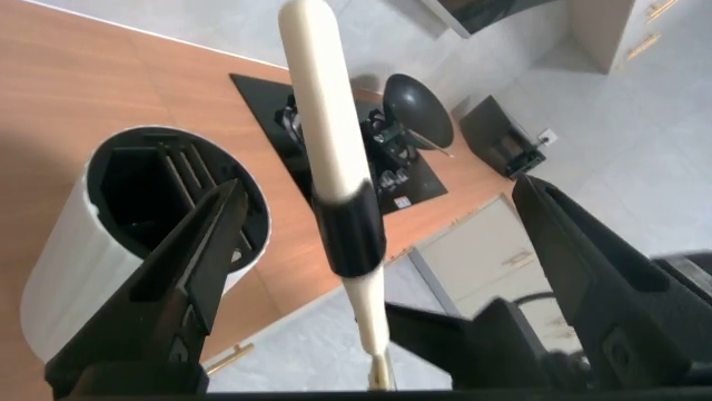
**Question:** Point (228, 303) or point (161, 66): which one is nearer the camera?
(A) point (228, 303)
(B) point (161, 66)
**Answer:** (A)

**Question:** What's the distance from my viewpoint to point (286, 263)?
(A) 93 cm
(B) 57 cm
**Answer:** (B)

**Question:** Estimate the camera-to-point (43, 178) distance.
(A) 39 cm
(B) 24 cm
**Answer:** (A)

